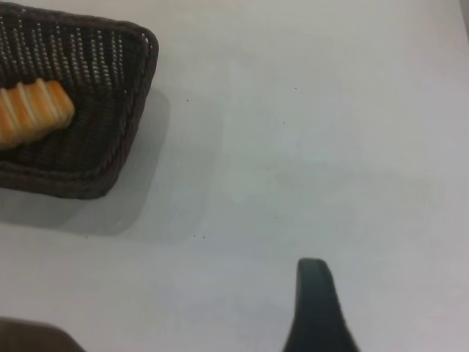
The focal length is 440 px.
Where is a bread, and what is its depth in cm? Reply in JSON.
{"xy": [33, 109], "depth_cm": 45.8}
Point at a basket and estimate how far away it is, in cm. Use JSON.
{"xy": [110, 147], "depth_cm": 38.8}
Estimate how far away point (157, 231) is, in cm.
45.5
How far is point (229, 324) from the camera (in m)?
0.413
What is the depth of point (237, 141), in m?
0.517
